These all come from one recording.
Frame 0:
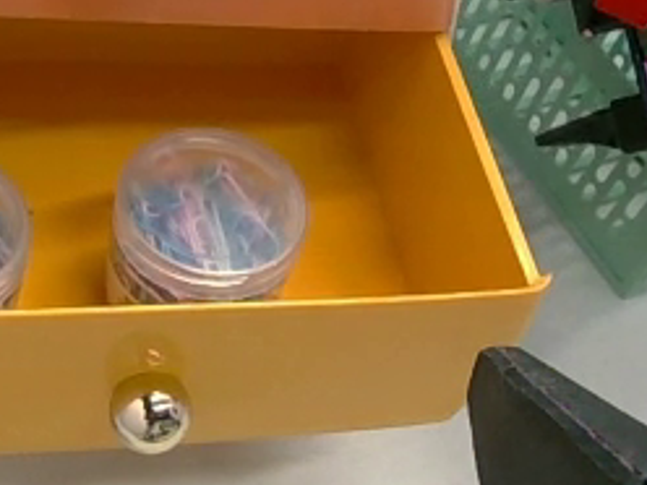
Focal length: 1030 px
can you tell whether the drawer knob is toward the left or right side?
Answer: left
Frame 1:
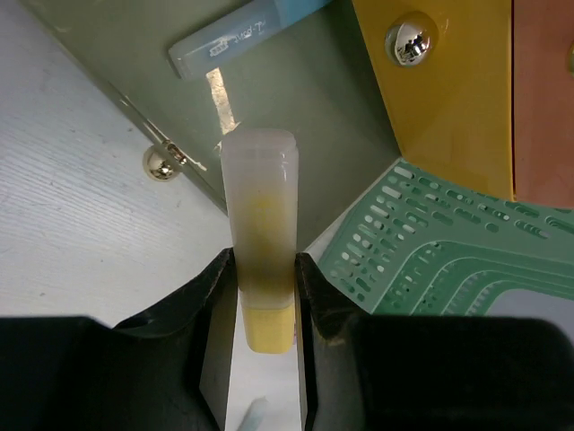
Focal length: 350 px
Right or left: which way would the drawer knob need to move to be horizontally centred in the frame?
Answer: left
